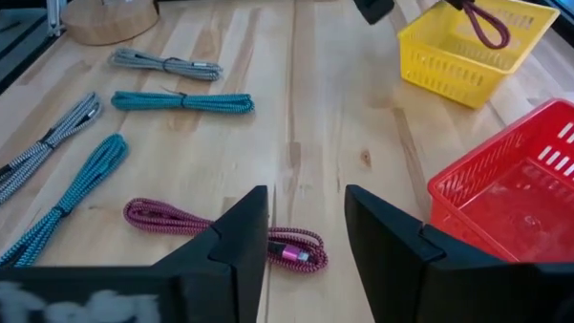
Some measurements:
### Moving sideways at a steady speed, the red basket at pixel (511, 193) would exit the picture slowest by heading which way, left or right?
Left

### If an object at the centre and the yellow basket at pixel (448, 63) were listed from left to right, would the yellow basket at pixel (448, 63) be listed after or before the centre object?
After

